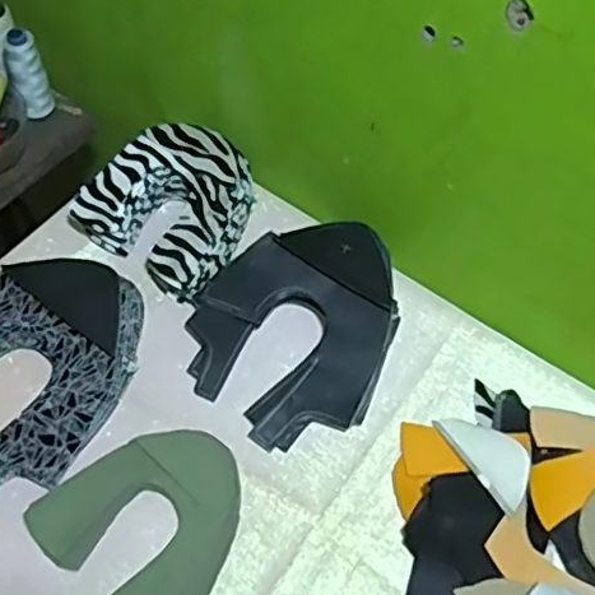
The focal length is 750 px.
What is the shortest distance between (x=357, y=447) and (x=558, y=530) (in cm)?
18.4

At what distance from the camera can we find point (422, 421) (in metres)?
0.725

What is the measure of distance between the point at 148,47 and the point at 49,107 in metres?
0.150

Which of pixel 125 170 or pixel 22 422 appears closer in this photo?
pixel 22 422

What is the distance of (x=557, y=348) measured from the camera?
29.09 inches

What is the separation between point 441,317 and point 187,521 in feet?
1.067

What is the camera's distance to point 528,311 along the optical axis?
736 mm

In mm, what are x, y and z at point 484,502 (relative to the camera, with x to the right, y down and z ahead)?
(158, 174, 654)

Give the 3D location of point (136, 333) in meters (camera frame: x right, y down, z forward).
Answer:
(-0.160, 0.035, 0.737)

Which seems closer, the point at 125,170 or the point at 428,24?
the point at 428,24

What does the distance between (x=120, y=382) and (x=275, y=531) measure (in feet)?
0.639

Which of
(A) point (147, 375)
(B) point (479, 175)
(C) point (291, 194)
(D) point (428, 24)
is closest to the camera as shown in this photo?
(D) point (428, 24)

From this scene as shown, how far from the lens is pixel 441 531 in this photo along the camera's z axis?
642 mm

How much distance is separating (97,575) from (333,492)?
21.6 cm

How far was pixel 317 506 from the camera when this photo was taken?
67.7 centimetres

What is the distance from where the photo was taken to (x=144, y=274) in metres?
0.785

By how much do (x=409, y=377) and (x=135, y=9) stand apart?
19.44 inches

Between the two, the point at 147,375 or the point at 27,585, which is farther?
the point at 147,375

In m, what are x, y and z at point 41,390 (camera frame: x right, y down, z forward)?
(-0.237, 0.086, 0.681)

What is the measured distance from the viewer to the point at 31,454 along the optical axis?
65.7cm

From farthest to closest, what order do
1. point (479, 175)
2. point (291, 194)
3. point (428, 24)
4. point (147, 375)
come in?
1. point (291, 194)
2. point (147, 375)
3. point (479, 175)
4. point (428, 24)

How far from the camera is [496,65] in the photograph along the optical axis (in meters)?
0.561

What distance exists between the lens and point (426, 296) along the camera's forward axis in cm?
79.2
